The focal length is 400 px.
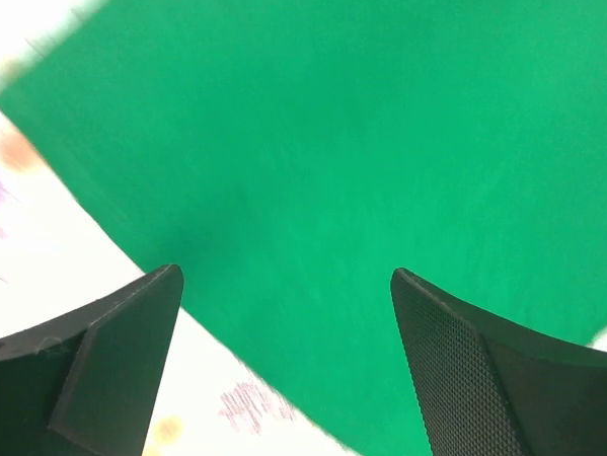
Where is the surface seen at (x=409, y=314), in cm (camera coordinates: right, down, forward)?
(3.4, 2.8, 12.8)

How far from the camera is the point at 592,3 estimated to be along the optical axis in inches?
12.21

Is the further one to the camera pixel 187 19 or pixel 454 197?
pixel 454 197

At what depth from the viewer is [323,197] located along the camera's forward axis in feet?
0.994

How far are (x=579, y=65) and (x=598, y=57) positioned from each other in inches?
0.65

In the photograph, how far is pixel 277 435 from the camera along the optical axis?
0.328 metres

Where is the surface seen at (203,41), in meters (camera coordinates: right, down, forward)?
(-0.070, -0.131, 0.274)

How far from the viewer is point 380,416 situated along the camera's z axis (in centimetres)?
33.7

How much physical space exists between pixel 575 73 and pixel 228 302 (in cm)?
32.4

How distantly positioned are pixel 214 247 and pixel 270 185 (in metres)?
0.062

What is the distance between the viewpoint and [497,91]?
31.0cm

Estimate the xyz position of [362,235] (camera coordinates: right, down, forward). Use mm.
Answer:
(45, 6, 312)

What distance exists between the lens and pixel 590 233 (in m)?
0.339

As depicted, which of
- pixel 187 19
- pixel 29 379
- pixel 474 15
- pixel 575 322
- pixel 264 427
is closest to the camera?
pixel 29 379

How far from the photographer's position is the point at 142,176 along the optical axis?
28.2cm

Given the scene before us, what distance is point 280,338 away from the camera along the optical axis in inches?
12.37

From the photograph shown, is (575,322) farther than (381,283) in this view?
Yes

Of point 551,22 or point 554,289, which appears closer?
point 551,22

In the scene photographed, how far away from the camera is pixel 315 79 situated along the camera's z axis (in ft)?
0.950

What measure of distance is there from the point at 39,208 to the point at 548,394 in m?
0.316

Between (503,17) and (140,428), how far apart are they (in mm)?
349

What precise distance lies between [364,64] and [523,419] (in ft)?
0.892

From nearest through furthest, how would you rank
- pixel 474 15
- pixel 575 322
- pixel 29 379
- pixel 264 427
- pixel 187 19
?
pixel 29 379
pixel 187 19
pixel 474 15
pixel 264 427
pixel 575 322
